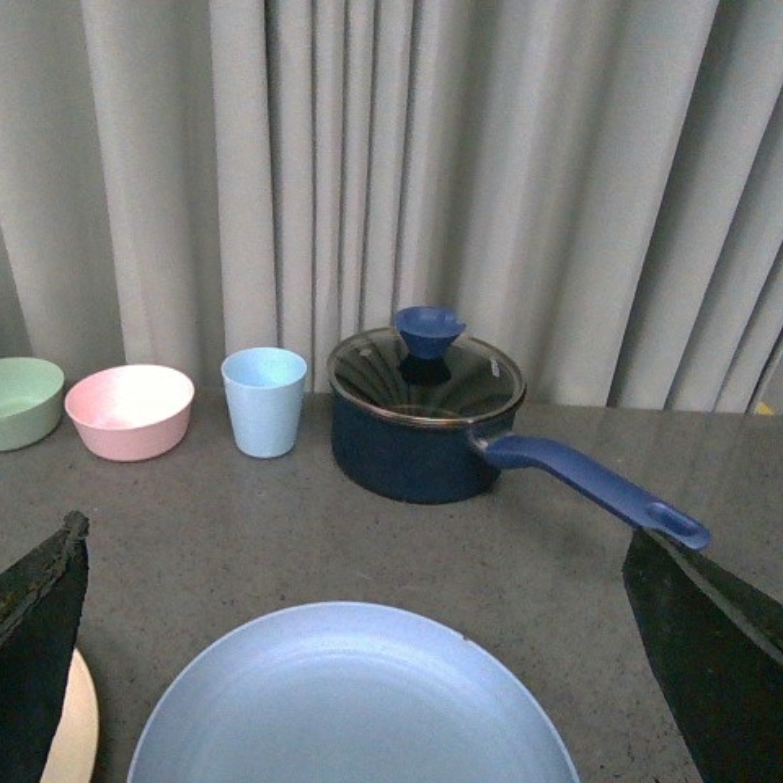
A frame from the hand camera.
whats the distance gripper tips -> the long handle at (589, 483)
[inches]
14 inches

Report the distance the blue plate at (345, 700) lies ahead of the fingertips along the gripper's heading. [inches]
6 inches

